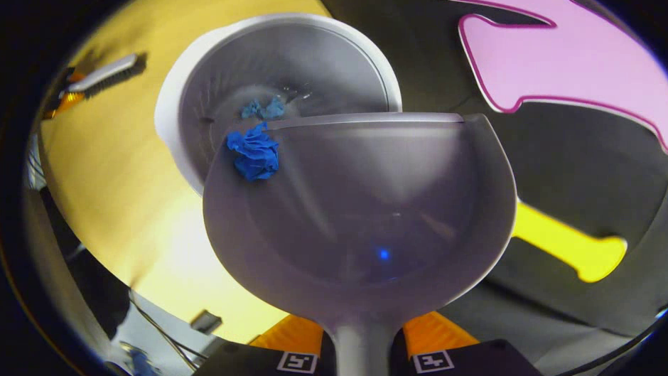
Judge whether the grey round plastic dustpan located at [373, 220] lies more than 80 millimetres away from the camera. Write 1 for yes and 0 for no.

1

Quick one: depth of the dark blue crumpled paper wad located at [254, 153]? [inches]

That's 6.2 inches.

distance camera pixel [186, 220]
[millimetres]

Depth: 366 millimetres.

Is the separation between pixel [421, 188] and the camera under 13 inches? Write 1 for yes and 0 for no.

1

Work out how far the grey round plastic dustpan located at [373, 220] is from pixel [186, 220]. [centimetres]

roughly 37.6 centimetres

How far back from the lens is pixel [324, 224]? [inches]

Estimated at 6.5 inches.

